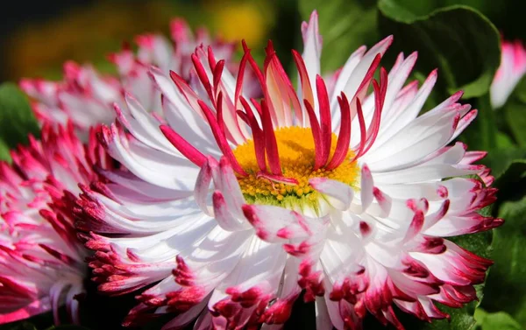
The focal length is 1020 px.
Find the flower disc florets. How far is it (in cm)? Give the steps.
Location: (291, 169)
Endpoints: (238, 177), (356, 164)
Size in pixels = √((356 - 238)² + (177 - 164)²) = 119 px
Real size ≈ 1.3 cm
Distance = focal length · real size / size in pixels = 1020 · 1.3 / 119 = 11.1 cm
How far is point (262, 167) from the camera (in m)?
0.106
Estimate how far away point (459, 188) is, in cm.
10.2
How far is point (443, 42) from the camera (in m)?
0.132
